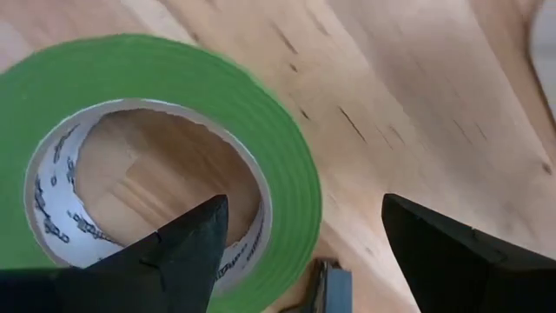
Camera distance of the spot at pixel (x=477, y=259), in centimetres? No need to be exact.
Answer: Roughly 6 cm.
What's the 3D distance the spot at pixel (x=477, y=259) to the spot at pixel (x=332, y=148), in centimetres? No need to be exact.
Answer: Straight line: 8 cm.
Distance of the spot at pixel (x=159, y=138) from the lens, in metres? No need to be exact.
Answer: It's roughly 0.13 m from the lens.
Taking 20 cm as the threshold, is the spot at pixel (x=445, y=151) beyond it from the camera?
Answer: No
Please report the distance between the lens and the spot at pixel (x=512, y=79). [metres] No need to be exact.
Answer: It's roughly 0.13 m from the lens.
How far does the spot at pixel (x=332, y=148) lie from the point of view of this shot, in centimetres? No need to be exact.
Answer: Roughly 14 cm from the viewpoint.
